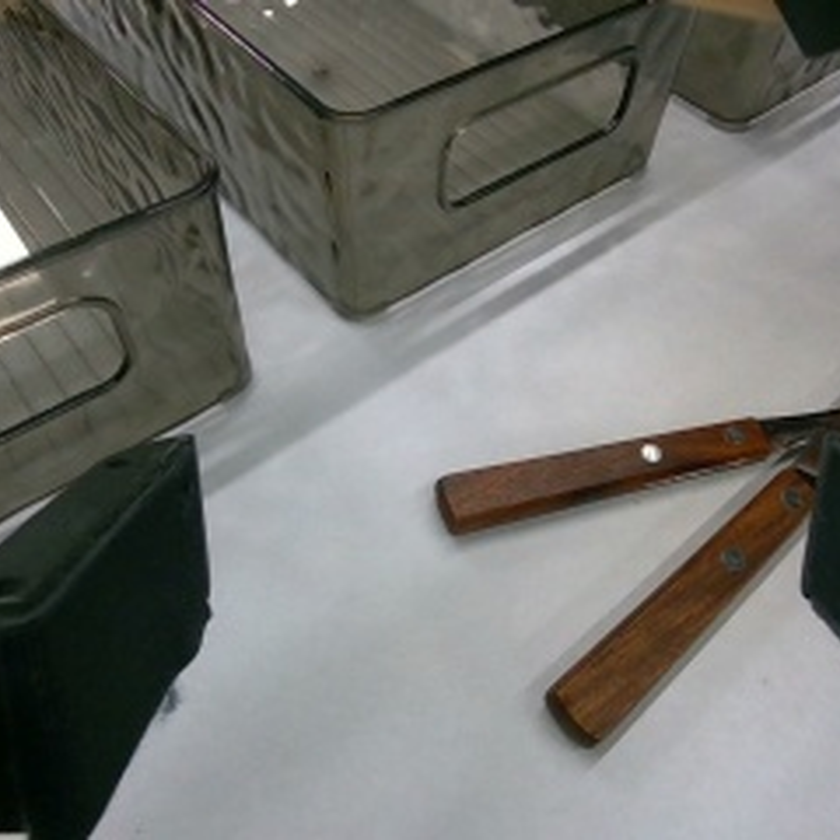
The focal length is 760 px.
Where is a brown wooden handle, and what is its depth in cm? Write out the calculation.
Pixel: (614, 673)
Edge pixels: (667, 581), (711, 626)
Span in the image = √((711 - 667)² + (626 - 581)²) = 63 px
Physical span ≈ 1.5 cm
Distance = focal length × physical span / span in the image = 760 × 1.5 / 63 = 18.1 cm
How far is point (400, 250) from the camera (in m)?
0.24
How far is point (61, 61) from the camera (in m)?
0.23
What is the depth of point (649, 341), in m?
0.25
